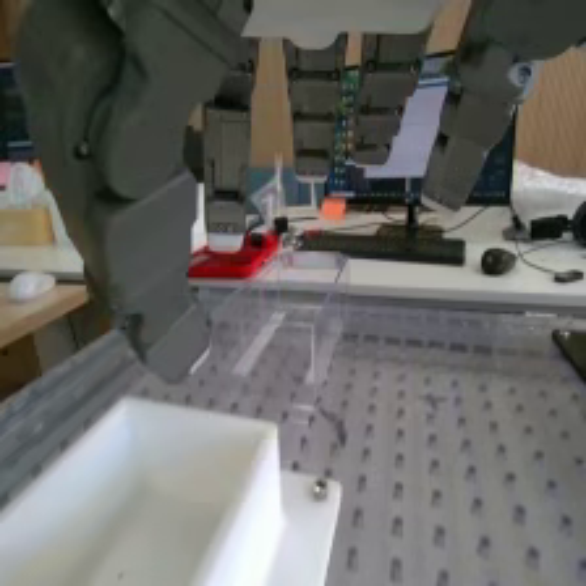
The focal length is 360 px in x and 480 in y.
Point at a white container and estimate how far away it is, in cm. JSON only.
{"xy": [153, 493], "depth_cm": 22.4}
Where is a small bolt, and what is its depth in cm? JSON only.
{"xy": [320, 487], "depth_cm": 23.7}
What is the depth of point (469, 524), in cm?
21.5
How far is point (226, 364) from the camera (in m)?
0.37
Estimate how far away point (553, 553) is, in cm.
19.8
